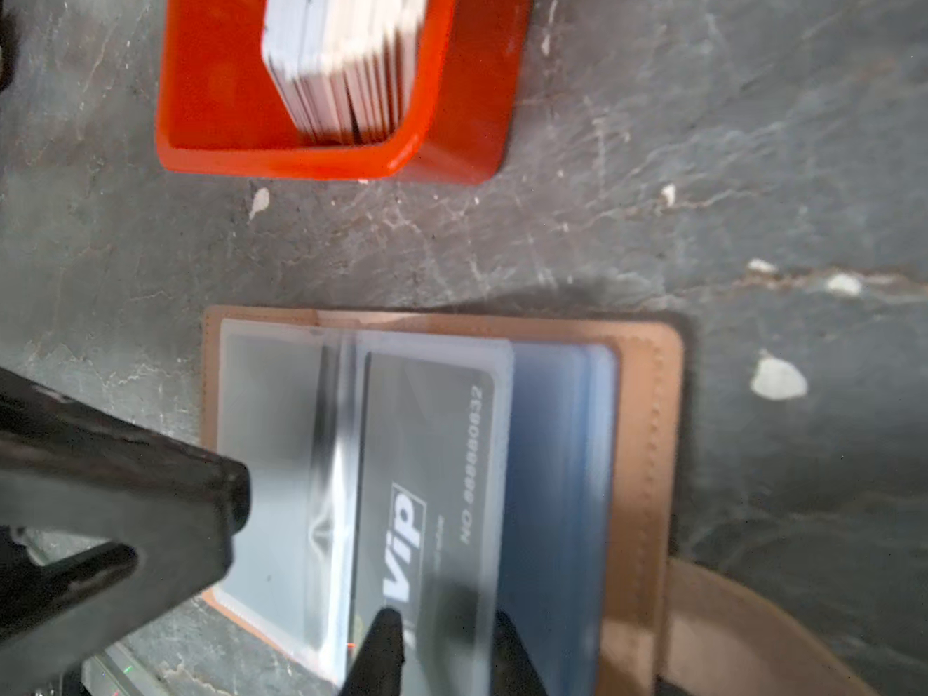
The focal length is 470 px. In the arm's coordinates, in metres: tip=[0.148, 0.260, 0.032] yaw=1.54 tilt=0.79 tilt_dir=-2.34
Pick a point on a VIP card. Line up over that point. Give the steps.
VIP card: pixel (424, 452)
Going straight down, the gripper lands at: (443, 628)
Error right in the image ≈ -0.010 m
Error up in the image ≈ 0.032 m
Image right, in the arm's axes = (cos(yaw), sin(yaw)) = (cos(1.54), sin(1.54)) = (0.031, 1.000)
Image up, in the arm's axes = (-sin(yaw), cos(yaw)) = (-1.000, 0.031)
Move = error right · image right + error up · image up = -0.010 · (0.031, 1.000) + 0.032 · (-1.000, 0.031) = (-0.032, -0.009) m
New position = tip + move = (0.148, 0.260) + (-0.032, -0.009) = (0.116, 0.251) m
Length of the move = √((-0.032)² + (-0.009)²) = 0.033 m
Lined up to begin with (within 0.02 m)? 0.033 ≥ 0.02, so no
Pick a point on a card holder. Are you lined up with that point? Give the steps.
Card holder: pixel (644, 452)
Going straight down, the gripper lands at: (443, 628)
Error right in the image ≈ 0.036 m
Error up in the image ≈ 0.034 m
Image right, in the arm's axes = (cos(yaw), sin(yaw)) = (cos(1.54), sin(1.54)) = (0.031, 1.000)
Image up, in the arm's axes = (-sin(yaw), cos(yaw)) = (-1.000, 0.031)
Move = error right · image right + error up · image up = 0.036 · (0.031, 1.000) + 0.034 · (-1.000, 0.031) = (-0.033, 0.037) m
New position = tip + move = (0.148, 0.260) + (-0.033, 0.037) = (0.115, 0.297) m
Length of the move = √((-0.033)² + 0.037²) = 0.050 m
Lined up (within 0.02 m)? 0.050 ≥ 0.02, so no
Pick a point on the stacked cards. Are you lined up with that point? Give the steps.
Stacked cards: pixel (352, 36)
Going straight down, the gripper lands at: (443, 628)
Error right in the image ≈ -0.001 m
Error up in the image ≈ 0.103 m
Image right, in the arm's axes = (cos(yaw), sin(yaw)) = (cos(1.54), sin(1.54)) = (0.031, 1.000)
Image up, in the arm's axes = (-sin(yaw), cos(yaw)) = (-1.000, 0.031)
Move = error right · image right + error up · image up = -0.001 · (0.031, 1.000) + 0.103 · (-1.000, 0.031) = (-0.103, 0.002) m
New position = tip + move = (0.148, 0.260) + (-0.103, 0.002) = (0.045, 0.262) m
Length of the move = √((-0.103)² + 0.002²) = 0.103 m
Lined up (within 0.02 m)? 0.103 ≥ 0.02, so no
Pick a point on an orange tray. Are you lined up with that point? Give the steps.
Orange tray: pixel (207, 87)
Going straight down, the gripper lands at: (443, 628)
Error right in the image ≈ -0.069 m
Error up in the image ≈ 0.123 m
Image right, in the arm's axes = (cos(yaw), sin(yaw)) = (cos(1.54), sin(1.54)) = (0.031, 1.000)
Image up, in the arm's axes = (-sin(yaw), cos(yaw)) = (-1.000, 0.031)
Move = error right · image right + error up · image up = -0.069 · (0.031, 1.000) + 0.123 · (-1.000, 0.031) = (-0.125, -0.065) m
New position = tip + move = (0.148, 0.260) + (-0.125, -0.065) = (0.023, 0.195) m
Length of the move = √((-0.125)² + (-0.065)²) = 0.141 m
Lined up (within 0.02 m)? 0.141 ≥ 0.02, so no
